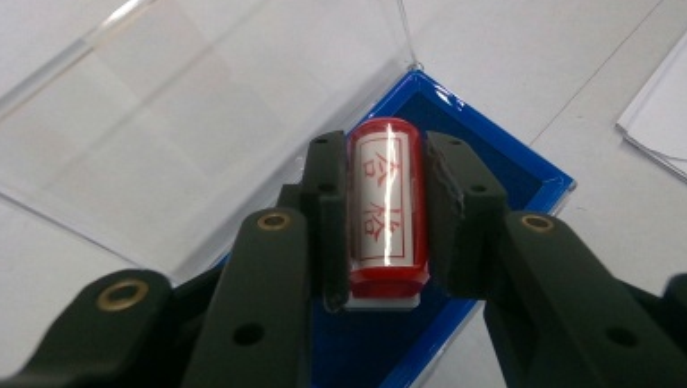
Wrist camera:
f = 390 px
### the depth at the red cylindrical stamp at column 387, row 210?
10.1 cm

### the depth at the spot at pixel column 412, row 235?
10.1 cm

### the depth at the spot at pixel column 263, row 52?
20.2 cm

